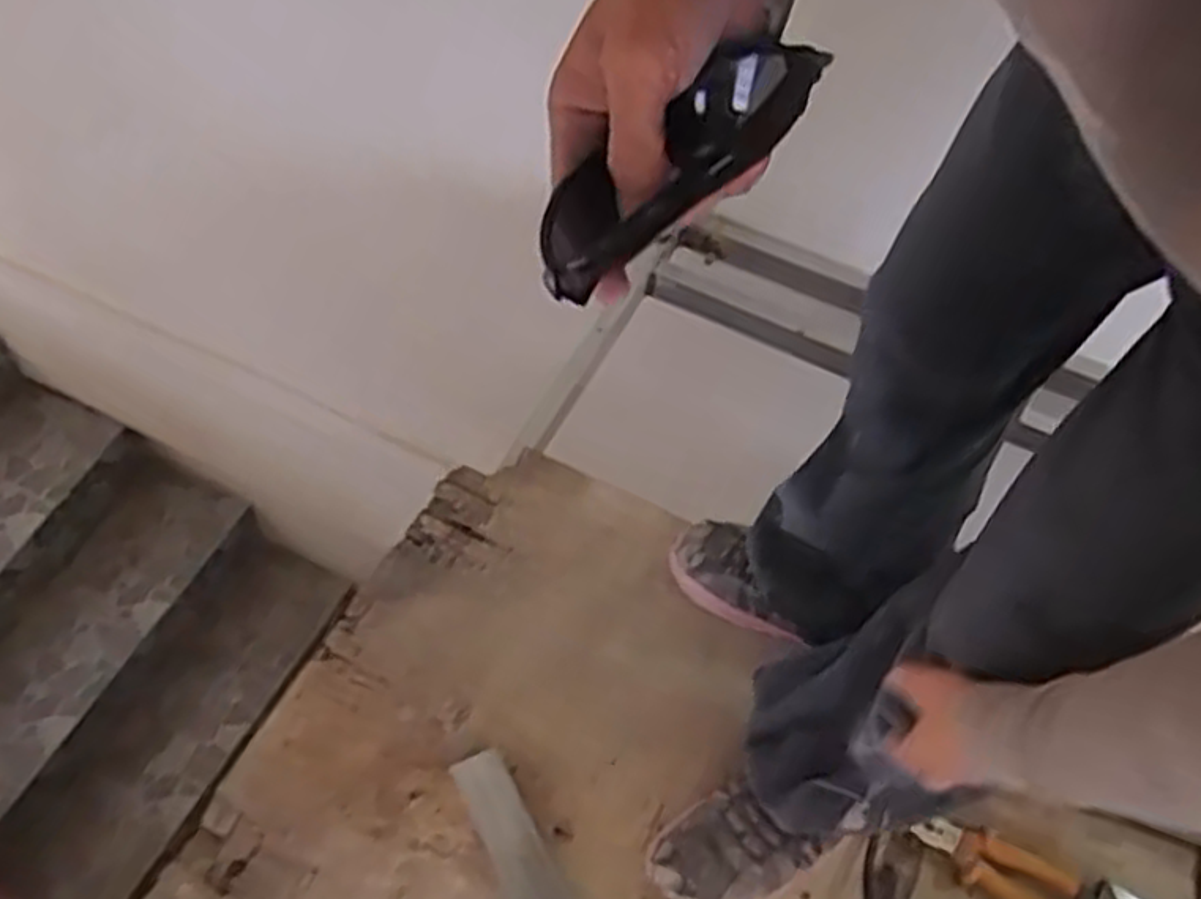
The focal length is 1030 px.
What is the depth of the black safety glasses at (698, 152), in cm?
39.9
